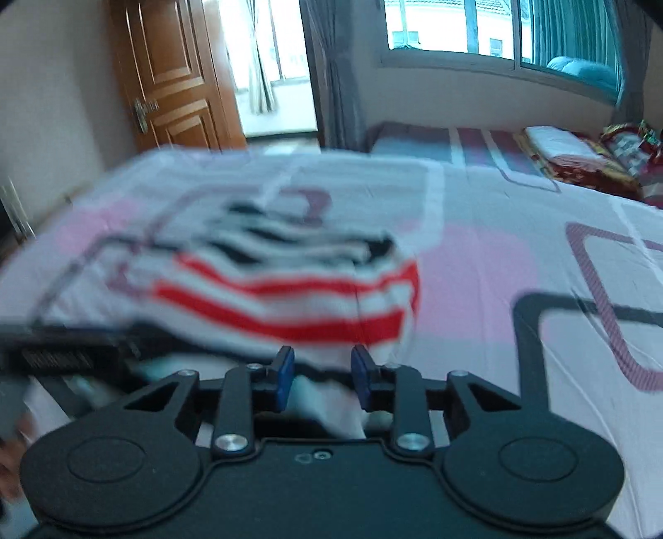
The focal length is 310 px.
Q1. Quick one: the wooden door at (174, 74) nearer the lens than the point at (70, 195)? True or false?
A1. false

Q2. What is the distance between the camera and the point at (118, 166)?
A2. 1.39 m

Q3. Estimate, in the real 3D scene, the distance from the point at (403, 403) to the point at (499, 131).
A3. 1.94 m

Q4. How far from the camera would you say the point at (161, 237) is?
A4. 0.37 m

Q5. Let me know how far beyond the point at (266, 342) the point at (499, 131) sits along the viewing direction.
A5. 1.29 m

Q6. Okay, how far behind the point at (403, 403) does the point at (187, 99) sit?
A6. 1.51 m

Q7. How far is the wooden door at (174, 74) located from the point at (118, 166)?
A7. 0.68 m

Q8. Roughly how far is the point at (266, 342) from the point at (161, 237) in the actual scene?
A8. 0.30 m

